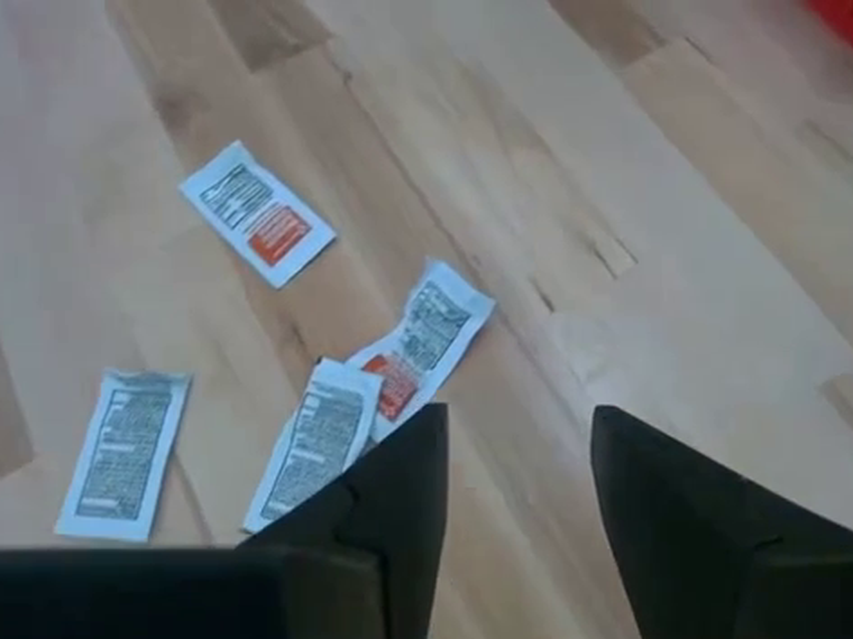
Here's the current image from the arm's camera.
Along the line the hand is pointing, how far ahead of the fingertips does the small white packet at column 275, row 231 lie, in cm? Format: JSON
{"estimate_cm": 12.8}
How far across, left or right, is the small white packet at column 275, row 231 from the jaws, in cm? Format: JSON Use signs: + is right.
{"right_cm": -8.5}
